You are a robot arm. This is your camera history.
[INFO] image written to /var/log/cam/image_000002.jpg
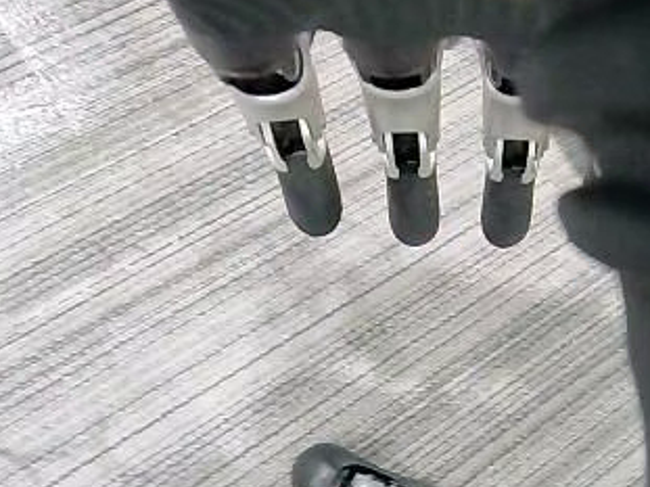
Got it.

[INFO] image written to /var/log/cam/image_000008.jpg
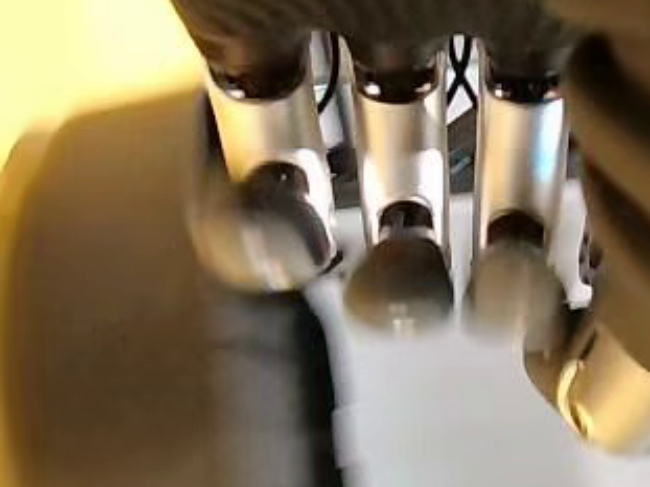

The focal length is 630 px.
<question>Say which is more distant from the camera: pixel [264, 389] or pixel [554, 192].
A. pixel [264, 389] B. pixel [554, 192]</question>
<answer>A</answer>
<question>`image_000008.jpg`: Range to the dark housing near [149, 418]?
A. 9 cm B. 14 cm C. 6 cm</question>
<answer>B</answer>
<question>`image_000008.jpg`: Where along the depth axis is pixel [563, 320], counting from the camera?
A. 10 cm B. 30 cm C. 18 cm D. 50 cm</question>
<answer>A</answer>
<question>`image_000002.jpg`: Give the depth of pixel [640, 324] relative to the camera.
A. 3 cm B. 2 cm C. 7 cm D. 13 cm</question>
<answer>C</answer>
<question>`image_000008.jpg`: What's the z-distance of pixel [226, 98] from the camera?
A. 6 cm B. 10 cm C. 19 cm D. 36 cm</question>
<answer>B</answer>
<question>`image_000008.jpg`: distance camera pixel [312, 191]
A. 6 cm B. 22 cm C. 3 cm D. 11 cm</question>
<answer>D</answer>
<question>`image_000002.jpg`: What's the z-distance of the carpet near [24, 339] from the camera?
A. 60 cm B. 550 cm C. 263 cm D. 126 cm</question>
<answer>A</answer>
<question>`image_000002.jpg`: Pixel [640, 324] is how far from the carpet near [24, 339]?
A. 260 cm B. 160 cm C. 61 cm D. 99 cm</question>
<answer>C</answer>
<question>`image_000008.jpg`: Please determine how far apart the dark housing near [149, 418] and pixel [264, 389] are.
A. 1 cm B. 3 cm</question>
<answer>B</answer>
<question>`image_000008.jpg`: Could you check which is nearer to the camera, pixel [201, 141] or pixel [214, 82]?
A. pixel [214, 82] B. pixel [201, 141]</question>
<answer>A</answer>
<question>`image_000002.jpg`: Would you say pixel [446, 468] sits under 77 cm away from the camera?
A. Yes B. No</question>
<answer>A</answer>
